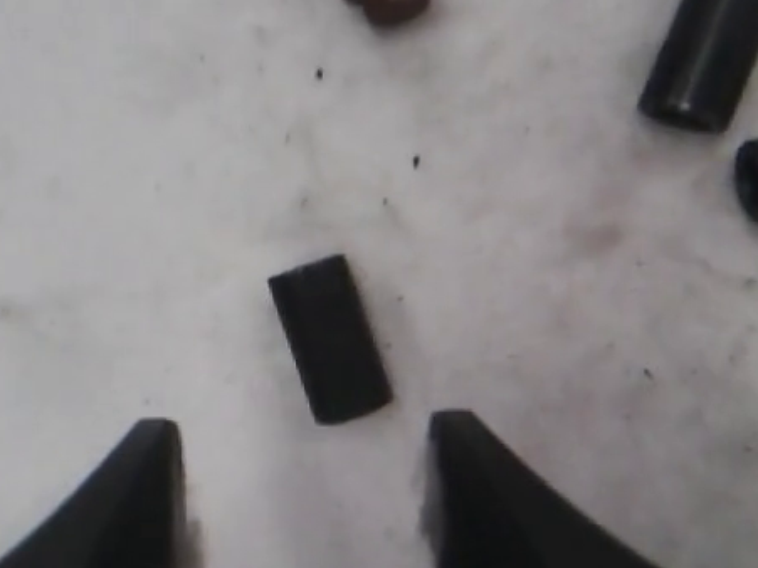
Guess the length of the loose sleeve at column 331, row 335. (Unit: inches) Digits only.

1.3

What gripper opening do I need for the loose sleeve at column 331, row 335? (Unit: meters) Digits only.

0.017

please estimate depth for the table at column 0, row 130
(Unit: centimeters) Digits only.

19.5

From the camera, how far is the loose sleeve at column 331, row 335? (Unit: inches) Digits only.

6.7

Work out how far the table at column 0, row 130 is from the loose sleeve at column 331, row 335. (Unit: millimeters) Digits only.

92

